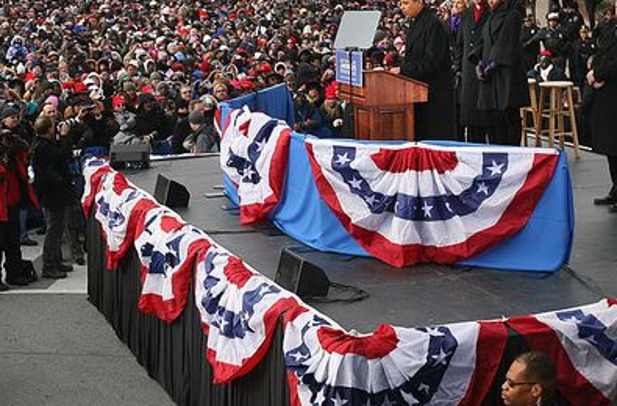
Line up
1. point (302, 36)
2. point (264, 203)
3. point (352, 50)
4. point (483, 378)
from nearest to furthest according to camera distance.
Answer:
point (483, 378) < point (264, 203) < point (352, 50) < point (302, 36)

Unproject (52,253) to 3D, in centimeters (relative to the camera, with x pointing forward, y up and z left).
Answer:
(1594, -64, 321)

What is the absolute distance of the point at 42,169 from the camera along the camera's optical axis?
50.6ft

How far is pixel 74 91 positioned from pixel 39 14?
2865cm

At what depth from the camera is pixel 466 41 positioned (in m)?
13.7

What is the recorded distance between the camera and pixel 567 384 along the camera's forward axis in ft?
25.8

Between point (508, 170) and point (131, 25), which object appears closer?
point (508, 170)

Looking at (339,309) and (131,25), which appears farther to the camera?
(131,25)

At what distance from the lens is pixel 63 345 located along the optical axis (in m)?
13.2

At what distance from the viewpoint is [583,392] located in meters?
7.89

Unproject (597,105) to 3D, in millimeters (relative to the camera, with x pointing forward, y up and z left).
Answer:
(11570, 869, -2564)

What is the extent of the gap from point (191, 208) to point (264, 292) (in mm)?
4694

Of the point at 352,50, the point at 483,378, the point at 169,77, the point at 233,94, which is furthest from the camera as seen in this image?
the point at 169,77

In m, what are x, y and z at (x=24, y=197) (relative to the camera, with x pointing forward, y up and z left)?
(15.00, 0.06, 3.35)

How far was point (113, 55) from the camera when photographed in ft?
106

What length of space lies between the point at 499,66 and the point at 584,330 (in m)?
5.68

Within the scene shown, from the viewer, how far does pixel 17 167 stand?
15.0 m

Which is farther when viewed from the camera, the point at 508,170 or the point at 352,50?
the point at 352,50

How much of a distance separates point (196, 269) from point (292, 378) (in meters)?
2.71

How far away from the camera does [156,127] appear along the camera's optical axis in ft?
66.8

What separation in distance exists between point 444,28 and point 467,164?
382 centimetres

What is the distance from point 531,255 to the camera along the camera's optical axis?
9.75 m

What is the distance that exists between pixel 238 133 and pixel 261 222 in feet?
2.94
